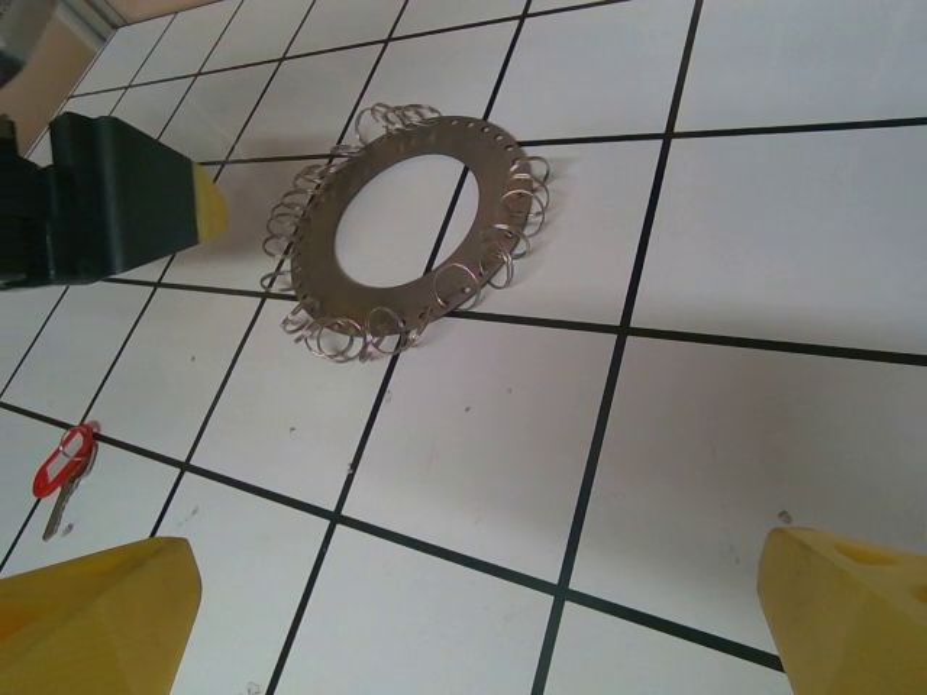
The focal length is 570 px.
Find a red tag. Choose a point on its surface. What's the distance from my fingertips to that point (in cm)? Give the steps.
Where the fingertips would meet: at (475, 564), depth ≈ 9.3 cm
Red tag: at (76, 448), depth ≈ 32.5 cm
Ahead = object depth − fingertip depth = 32.5 − 9.3 = 23.2 cm
Right of the fingertips ≈ -22.4 cm
Down from the fingertips ≈ 2.0 cm
Distance = √(ahead² + right² + down²) = √(23.2² + (-22.4)² + 2.0²) = 32.3 cm
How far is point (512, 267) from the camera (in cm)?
26.0
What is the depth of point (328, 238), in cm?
31.8
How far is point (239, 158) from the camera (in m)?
0.396
